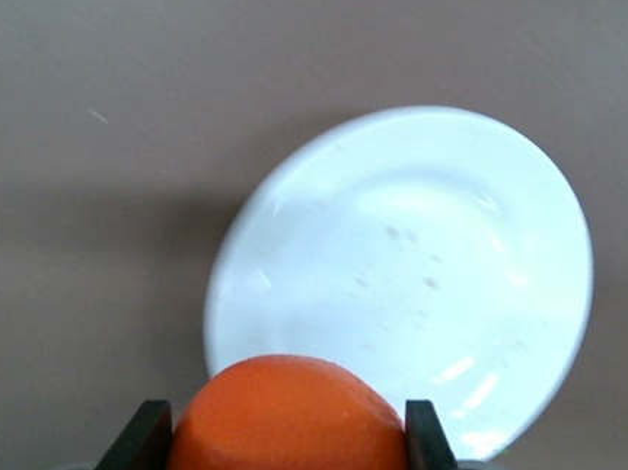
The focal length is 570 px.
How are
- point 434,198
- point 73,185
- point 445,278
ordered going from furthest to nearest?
1. point 445,278
2. point 434,198
3. point 73,185

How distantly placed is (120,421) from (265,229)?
13.5 centimetres

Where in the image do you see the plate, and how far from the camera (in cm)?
[413,265], 33.4 cm

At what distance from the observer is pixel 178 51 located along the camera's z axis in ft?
0.888

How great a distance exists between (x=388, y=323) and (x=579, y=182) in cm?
15.4

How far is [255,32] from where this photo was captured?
0.279 meters

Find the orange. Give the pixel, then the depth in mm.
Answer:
[286,431], 133 mm

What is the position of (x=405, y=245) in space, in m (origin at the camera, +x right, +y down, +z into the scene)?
(0.053, 0.006, 0.329)

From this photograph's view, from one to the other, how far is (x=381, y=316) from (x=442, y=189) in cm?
8.3

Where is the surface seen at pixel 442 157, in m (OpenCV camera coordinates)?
(0.069, -0.042, 0.302)

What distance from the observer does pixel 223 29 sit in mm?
274

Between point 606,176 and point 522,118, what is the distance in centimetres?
7.9

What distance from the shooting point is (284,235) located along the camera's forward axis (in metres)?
0.291

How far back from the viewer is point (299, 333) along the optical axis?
0.320 m

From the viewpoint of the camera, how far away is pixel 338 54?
0.293 meters

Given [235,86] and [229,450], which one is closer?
[229,450]

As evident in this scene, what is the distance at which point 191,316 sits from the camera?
30.7cm

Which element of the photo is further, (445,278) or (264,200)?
(445,278)

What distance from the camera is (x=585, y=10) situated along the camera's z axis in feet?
1.071
